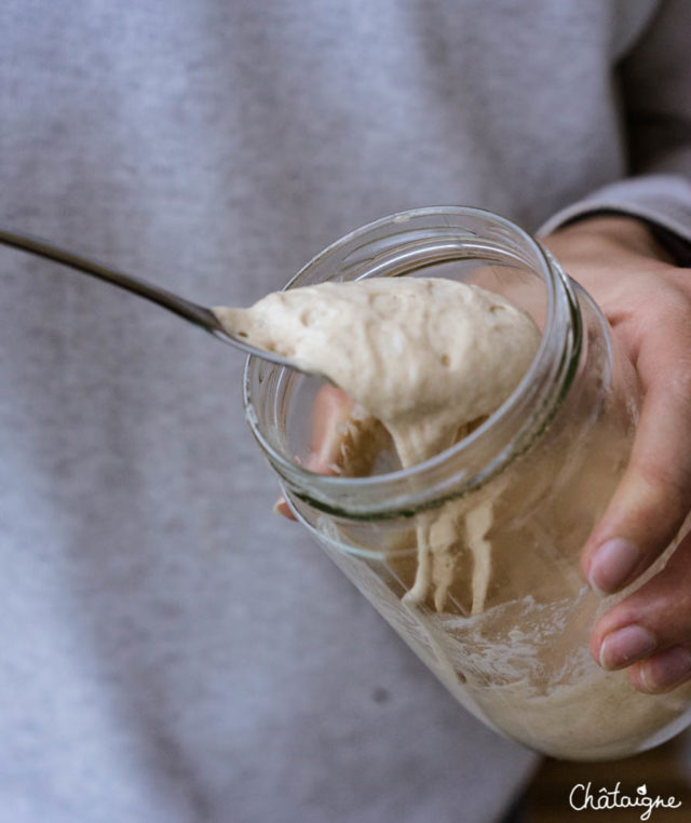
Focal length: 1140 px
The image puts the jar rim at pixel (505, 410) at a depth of 10 in.
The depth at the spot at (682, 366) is 12 in.
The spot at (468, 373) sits 11 in from the camera.
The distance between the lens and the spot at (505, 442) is 11 in.
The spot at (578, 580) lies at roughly 12 in from the camera.
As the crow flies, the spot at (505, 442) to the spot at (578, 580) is 2 in.
